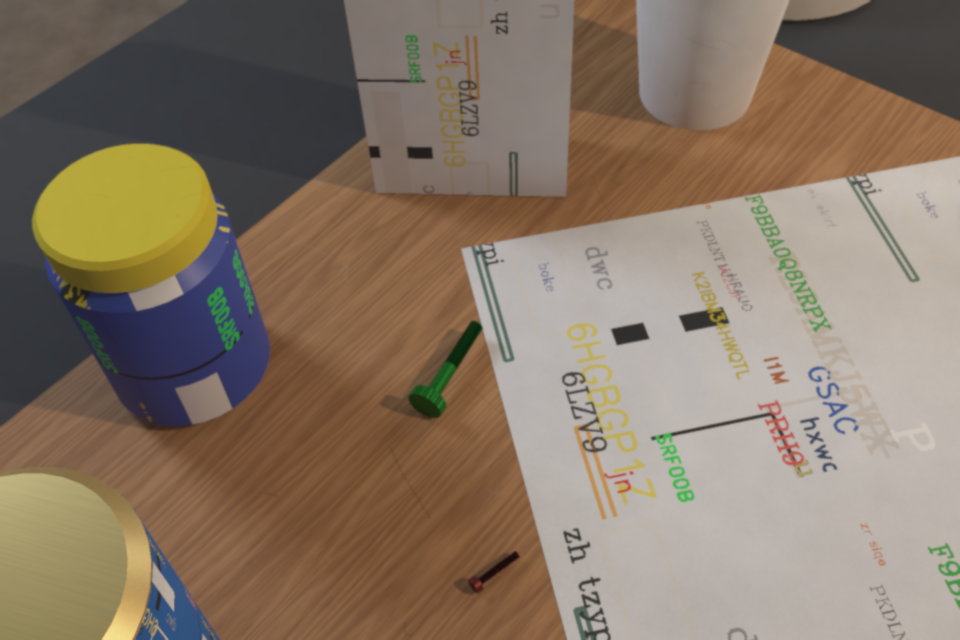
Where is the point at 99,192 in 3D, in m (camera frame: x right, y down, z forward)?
(-0.125, -0.042, 0.336)

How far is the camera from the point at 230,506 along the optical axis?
37.1 centimetres

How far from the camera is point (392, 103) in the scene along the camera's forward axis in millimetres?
422

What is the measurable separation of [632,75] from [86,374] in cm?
29.2

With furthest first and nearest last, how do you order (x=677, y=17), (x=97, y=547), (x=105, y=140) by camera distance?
(x=105, y=140) > (x=677, y=17) > (x=97, y=547)

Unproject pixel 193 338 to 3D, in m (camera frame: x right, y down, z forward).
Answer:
(-0.098, 0.006, 0.351)

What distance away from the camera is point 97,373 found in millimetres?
409

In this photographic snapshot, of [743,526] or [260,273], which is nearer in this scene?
[743,526]

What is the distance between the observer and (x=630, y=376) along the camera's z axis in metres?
0.398

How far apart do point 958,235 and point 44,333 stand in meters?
0.388

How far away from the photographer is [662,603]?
13.47 inches

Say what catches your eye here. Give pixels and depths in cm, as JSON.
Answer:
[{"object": "bolt", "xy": [431, 394], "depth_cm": 38.1}]

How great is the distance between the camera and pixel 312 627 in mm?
342

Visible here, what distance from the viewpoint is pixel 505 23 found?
0.387m

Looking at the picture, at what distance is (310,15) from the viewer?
55.0 centimetres

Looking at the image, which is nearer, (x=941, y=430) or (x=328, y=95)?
(x=941, y=430)

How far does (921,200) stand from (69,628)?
0.384 metres
